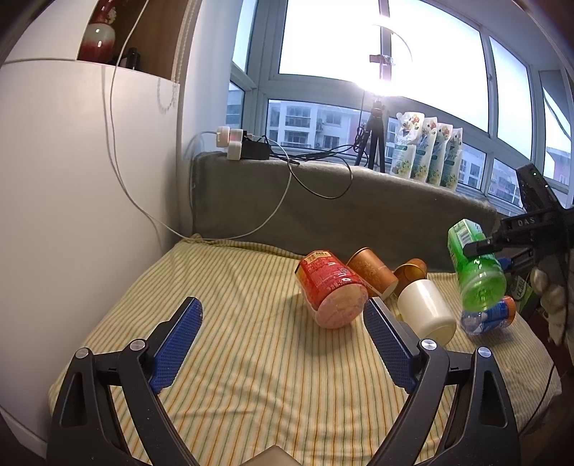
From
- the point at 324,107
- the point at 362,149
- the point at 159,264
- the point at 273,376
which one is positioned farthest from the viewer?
the point at 324,107

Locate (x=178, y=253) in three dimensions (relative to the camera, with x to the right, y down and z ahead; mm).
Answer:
(-214, 32, 420)

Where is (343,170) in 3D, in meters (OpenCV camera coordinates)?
(0.129, -0.145, 0.439)

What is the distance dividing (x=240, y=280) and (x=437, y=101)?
1.467 metres

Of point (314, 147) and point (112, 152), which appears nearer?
point (112, 152)

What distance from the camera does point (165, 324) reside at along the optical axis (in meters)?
0.080

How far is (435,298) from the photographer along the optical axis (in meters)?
0.247

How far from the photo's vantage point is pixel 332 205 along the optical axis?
0.461 metres

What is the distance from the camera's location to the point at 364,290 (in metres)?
0.269

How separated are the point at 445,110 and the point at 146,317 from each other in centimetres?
165.1

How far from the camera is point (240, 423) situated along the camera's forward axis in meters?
0.152

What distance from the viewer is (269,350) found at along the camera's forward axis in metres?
0.245

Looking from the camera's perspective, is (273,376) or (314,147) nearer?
(273,376)

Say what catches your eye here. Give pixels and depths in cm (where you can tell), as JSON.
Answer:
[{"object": "green cup", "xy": [475, 269]}, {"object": "white cup", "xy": [427, 310], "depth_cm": 23.4}, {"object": "grey backrest", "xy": [359, 215], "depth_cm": 46.2}, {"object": "white cabinet", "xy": [72, 197]}, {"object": "striped cushion", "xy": [251, 358], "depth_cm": 22.7}, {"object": "blue-and-orange bottle", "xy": [488, 317]}]

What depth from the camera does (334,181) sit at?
1.451 ft

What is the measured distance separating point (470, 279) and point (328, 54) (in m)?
1.282

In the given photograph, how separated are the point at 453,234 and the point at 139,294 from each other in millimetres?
482

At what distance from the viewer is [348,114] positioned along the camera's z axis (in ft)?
3.467
